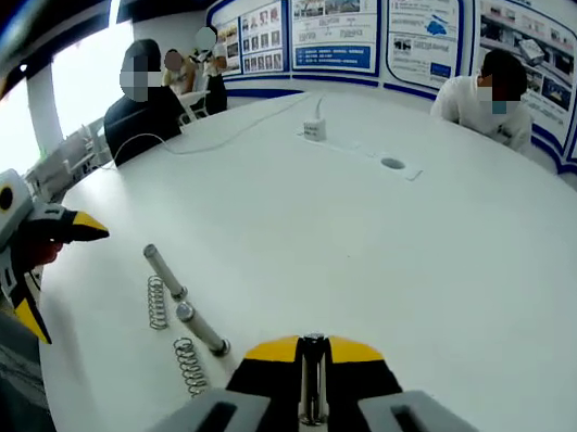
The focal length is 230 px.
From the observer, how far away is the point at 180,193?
0.324 metres

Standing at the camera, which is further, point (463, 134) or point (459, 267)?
point (463, 134)

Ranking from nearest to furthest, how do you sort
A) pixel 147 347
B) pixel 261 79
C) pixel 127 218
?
1. pixel 147 347
2. pixel 127 218
3. pixel 261 79

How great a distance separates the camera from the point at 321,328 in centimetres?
15.1

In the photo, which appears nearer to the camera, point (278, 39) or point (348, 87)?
point (348, 87)

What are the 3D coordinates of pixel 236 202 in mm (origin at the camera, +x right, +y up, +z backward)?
(-67, 18, -288)

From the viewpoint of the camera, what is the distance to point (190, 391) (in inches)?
4.54

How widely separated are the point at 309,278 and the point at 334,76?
2.543 meters

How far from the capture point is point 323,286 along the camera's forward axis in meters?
0.181

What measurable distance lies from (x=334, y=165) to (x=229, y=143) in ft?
0.807

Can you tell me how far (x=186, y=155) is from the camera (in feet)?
1.478

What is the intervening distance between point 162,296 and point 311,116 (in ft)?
1.893

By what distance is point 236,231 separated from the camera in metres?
0.244

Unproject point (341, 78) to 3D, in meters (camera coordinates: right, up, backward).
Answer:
(0.520, 1.475, -2.081)

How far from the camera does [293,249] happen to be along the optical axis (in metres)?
0.217

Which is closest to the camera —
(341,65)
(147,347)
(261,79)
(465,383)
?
(465,383)

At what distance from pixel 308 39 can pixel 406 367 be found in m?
2.888

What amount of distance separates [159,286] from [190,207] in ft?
0.415

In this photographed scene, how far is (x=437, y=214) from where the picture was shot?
0.241 meters

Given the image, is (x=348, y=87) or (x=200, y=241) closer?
(x=200, y=241)

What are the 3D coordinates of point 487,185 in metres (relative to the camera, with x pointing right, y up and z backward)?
(0.353, 0.064, -0.295)

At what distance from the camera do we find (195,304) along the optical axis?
17.5cm

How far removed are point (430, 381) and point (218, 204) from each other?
0.292 metres
